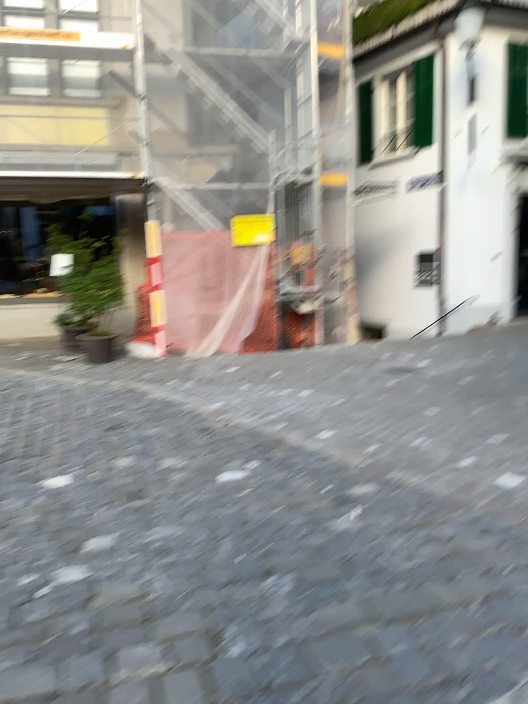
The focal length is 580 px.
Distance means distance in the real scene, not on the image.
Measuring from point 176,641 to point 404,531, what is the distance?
4.09 feet

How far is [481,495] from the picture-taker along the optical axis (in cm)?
315

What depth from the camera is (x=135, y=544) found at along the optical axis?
2613mm

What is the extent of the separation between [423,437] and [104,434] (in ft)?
7.82

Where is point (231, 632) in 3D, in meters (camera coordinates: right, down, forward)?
(-0.11, 0.97, 1.96)

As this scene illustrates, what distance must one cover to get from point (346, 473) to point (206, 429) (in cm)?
146

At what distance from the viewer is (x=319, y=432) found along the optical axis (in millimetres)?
4480

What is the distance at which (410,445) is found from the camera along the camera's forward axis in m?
4.03

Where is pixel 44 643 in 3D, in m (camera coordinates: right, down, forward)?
(-0.71, 0.98, 1.90)

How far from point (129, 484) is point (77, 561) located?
0.92 meters

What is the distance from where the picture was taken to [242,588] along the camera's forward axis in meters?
2.23

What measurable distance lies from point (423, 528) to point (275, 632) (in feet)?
3.55

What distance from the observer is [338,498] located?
3135 millimetres

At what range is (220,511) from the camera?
117 inches

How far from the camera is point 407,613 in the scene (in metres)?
2.07

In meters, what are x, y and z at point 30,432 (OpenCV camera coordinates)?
(-1.84, 0.69, 4.62)

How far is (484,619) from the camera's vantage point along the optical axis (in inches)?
80.4

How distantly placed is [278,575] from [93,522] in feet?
3.40
